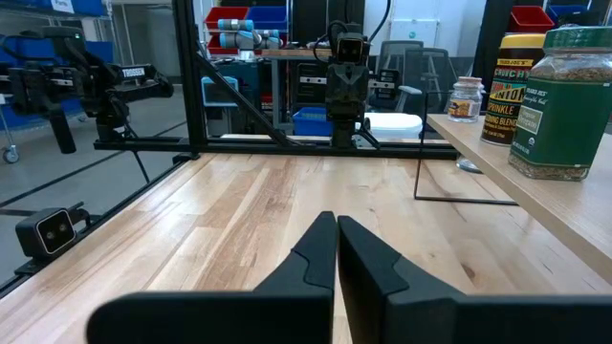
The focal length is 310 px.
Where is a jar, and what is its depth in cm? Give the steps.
Location: (566, 108)
Edges: (546, 177), (589, 27)
Size in pixels = sqrt((589 - 546)^2 + (177 - 27)^2) = 156 px
Physical size ≈ 10.5 cm
Distance from the camera = focal length * physical size / size in pixels = 310 * 10.5 / 156 = 20.9 cm
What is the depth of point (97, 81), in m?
0.703
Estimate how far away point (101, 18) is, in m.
4.293
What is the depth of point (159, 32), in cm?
463.5
